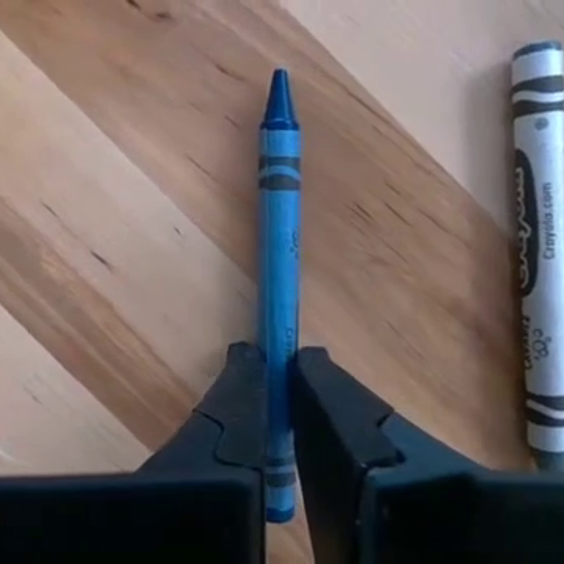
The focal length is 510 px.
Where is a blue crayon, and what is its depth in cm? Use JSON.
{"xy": [276, 221], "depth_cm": 9.1}
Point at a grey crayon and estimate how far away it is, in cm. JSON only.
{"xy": [542, 253], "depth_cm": 9.0}
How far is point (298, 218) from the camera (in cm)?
9.3
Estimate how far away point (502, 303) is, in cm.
9.5
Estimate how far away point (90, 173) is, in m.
0.098
